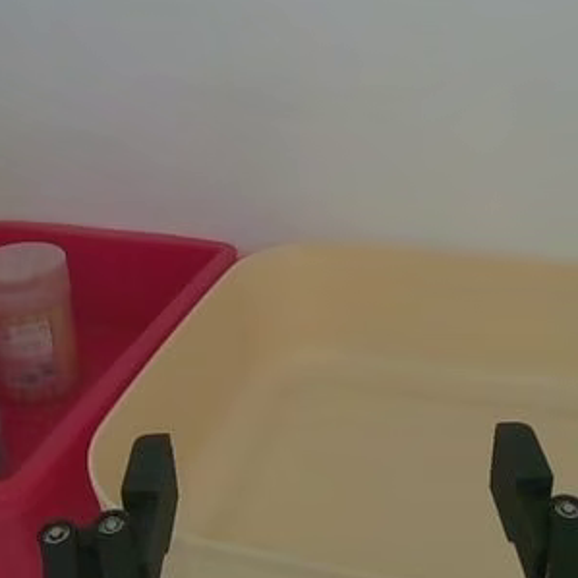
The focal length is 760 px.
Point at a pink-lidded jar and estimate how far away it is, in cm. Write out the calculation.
Location: (22, 283)
Edges: (15, 243), (46, 399)
Span in the image = √((46 − 15)² + (399 − 243)²) = 159 px
Actual span ≈ 8.9 cm
Distance from the camera = focal length × actual span / span in the image = 760 × 8.9 / 159 = 42.5 cm
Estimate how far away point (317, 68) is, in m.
0.424
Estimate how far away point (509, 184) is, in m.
0.422
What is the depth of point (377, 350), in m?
0.459
